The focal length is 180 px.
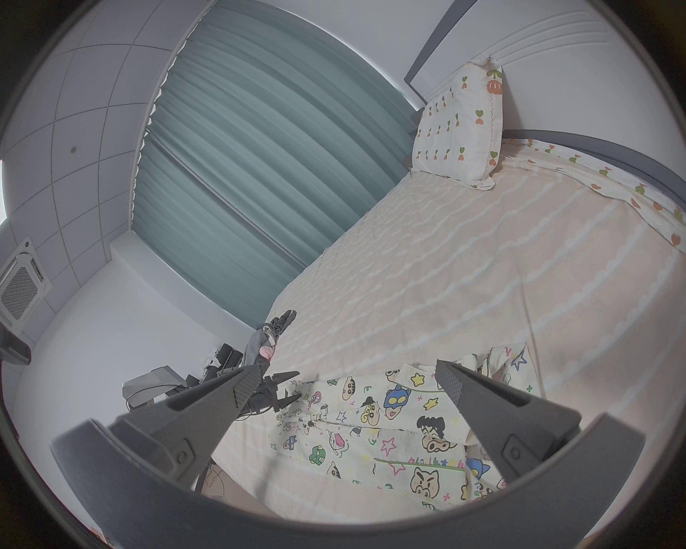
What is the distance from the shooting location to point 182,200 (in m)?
1.561

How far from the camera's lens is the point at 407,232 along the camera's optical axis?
0.603 meters

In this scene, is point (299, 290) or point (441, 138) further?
point (299, 290)

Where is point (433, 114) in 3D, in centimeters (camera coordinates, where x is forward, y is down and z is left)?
(63.3, -74.4, -42.2)

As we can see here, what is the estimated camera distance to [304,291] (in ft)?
3.764

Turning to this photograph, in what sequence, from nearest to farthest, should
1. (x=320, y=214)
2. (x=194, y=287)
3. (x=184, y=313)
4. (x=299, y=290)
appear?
(x=299, y=290), (x=320, y=214), (x=184, y=313), (x=194, y=287)

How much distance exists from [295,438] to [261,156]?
178.1cm

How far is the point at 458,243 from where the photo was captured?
0.387 m

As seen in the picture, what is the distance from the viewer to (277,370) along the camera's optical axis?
71.8cm

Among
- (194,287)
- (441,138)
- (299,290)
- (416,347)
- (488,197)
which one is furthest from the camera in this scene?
(194,287)

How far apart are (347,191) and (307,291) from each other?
2.944 feet

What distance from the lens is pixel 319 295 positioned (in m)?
0.892

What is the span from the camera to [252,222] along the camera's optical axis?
5.503 feet

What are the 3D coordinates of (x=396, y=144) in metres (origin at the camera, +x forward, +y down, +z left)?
(1.238, -1.029, -0.427)

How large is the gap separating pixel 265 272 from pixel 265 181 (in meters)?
1.013

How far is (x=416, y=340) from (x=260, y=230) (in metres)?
1.775

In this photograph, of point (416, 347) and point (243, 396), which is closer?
point (243, 396)

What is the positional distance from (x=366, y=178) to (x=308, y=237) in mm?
748

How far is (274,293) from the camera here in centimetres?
221.8

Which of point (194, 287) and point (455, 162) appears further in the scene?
point (194, 287)

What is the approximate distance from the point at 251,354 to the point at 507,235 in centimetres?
112.8

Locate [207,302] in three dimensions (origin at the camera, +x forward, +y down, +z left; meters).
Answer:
(2.397, 0.413, 2.039)

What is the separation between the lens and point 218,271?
211.4 cm
